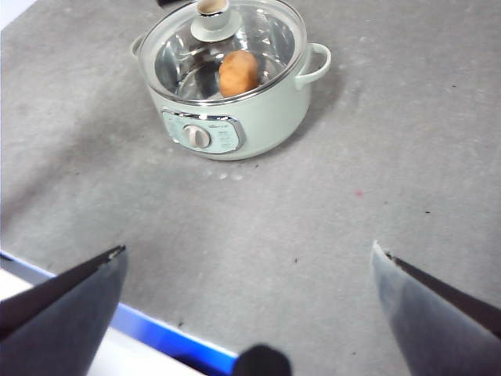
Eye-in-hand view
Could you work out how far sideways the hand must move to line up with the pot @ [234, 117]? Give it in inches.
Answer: left by 1.1 inches
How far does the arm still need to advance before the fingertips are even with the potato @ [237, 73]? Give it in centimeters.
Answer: 42.9 centimeters
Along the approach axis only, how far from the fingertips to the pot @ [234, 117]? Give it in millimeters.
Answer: 346 millimeters
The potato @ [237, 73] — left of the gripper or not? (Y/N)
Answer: Y
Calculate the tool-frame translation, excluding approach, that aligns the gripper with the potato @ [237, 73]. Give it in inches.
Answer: left by 1.1 inches / up by 1.6 inches
